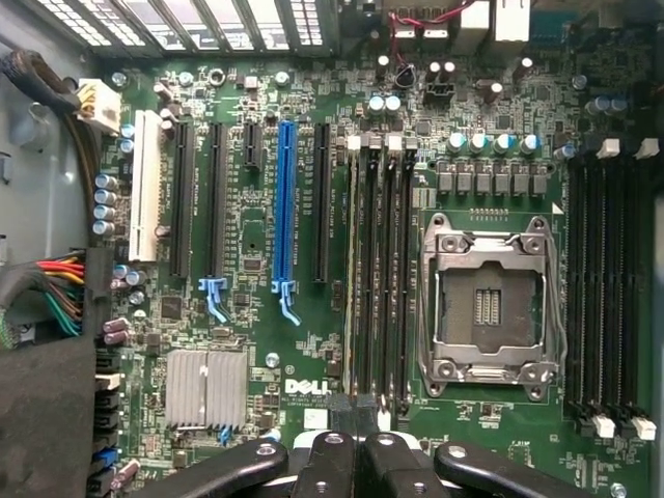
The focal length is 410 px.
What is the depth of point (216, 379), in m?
0.230
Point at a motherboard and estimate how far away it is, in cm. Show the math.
Pixel: (407, 230)
Endpoints: (116, 263), (645, 263)
Apparent size = 645 − 116 = 529 px
Actual size ≈ 30.6 cm
Distance = focal length × actual size / apparent size = 410 × 30.6 / 529 = 23.7 cm
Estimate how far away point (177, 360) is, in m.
0.229
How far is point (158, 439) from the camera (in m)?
0.241
